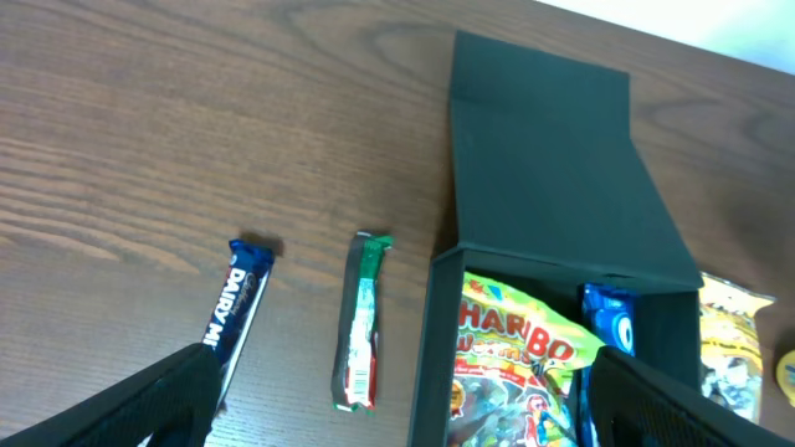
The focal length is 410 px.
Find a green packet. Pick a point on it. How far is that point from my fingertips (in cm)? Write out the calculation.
Where the fingertips would meet: at (396, 366), depth ≈ 9.5 cm
Green packet: at (357, 334), depth ≈ 30.6 cm
Forward = object depth − fingertip depth = 30.6 − 9.5 = 21.1 cm
Right of the fingertips ≈ -3.2 cm
Down from the fingertips ≈ 5.0 cm
Total distance = √(forward² + right² + down²) = √(21.1² + (-3.2)² + 5.0²) = 21.9 cm
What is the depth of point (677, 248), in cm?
32.8
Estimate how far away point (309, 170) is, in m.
0.355
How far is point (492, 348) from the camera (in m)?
0.321
